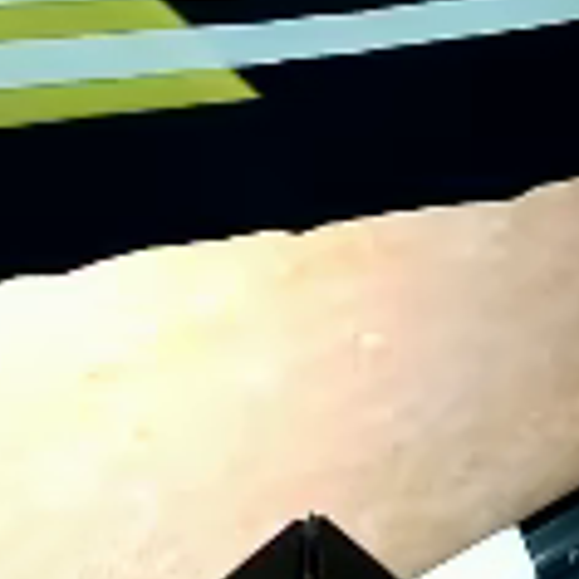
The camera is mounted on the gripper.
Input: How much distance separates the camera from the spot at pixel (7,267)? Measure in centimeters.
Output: 27.5
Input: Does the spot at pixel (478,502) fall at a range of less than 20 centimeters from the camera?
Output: nope
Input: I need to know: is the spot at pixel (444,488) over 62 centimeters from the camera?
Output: nope
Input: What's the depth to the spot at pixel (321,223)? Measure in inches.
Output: 12.1
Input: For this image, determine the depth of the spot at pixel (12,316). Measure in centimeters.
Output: 27.7
